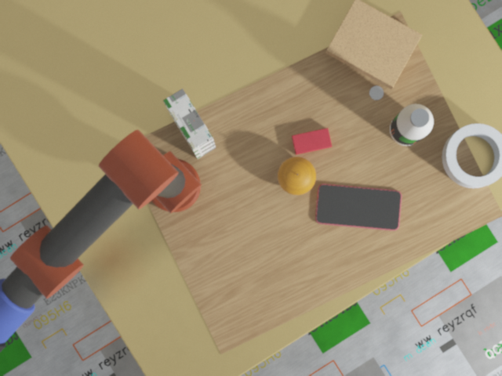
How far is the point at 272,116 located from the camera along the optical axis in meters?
2.21

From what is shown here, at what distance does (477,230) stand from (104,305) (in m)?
1.08

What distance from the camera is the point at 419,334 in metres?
2.92

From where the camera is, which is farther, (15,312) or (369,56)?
(369,56)

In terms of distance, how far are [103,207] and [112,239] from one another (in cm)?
55.3

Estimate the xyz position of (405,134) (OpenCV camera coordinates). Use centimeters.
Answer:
(25.7, -8.9, 208.0)

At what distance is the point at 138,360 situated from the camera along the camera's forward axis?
7.178 feet

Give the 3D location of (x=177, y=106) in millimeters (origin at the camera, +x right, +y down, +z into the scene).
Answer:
(-119, -132, 2027)

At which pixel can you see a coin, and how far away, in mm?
(376, 92), 2212 mm

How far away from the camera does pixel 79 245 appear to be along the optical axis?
5.612 feet

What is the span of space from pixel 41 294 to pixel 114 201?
230 millimetres

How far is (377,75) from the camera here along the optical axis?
2185 millimetres

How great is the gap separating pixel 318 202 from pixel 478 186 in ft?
0.91

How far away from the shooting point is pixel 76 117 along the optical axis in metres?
2.21

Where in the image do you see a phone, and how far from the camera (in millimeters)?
[358, 207], 2194 millimeters

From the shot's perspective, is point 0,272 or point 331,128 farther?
point 0,272

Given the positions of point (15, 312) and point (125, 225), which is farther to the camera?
point (125, 225)

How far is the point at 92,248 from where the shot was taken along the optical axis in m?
2.20

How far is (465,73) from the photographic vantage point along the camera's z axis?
221.9cm
